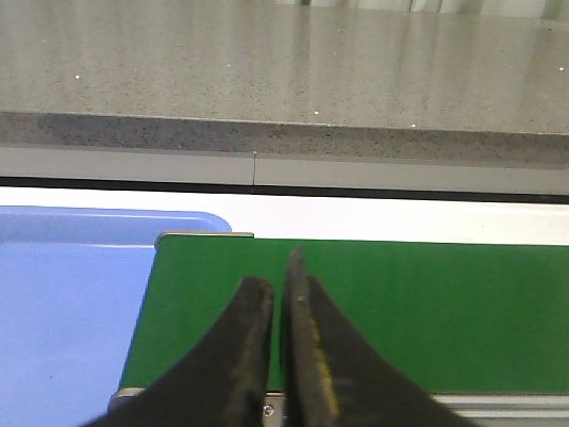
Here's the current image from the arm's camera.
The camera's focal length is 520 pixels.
**Question:** How far is point <89, 99> from me, looking through this camera? Give it in inches. Round it. Spell it out.
**Answer:** Twenty-three inches.

**Question:** Tell me the distance between the camera and point <464, 98>. Give it in inches. Round it. Spell it out.
**Answer:** Twenty-six inches.

**Question:** Point <223, 305> or point <235, 92>, which one's closer?
**Answer:** Point <223, 305>.

**Question:** Which object lies further away from the lens, point <246, 228> or point <487, 285>?
**Answer:** Point <246, 228>.

**Question:** what is distance of point <469, 116> to the camera
Give it in inches. Round it. Spell it out.
**Answer:** Twenty-four inches.

**Question:** Estimate how far point <246, 228> lies from point <464, 98> in the physical scene. Give it in inches. Round it. Spell it out.
**Answer:** Thirteen inches.

**Question:** How far does point <89, 99> sit from point <223, 305>? Give it in inches. Round it. Spell it out.
**Answer:** Thirteen inches.

**Question:** What's the distance between point <487, 285> and point <235, 92>? Give it in inches. Round it. Spell it out.
**Answer:** Fifteen inches.

